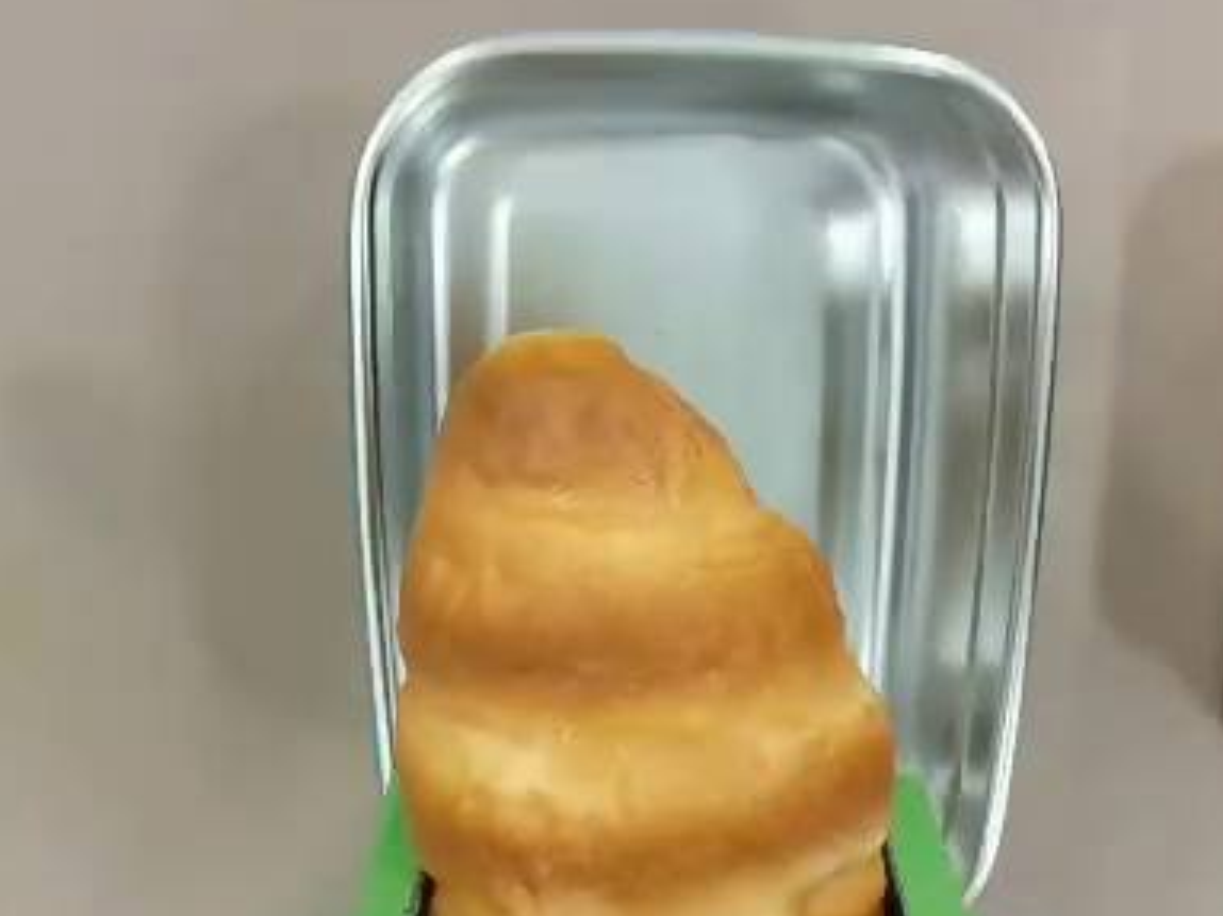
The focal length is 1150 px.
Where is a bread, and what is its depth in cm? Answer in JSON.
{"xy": [643, 751], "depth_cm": 10.3}
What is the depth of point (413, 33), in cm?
22.5
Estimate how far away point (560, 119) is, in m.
0.23
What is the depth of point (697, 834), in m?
0.10
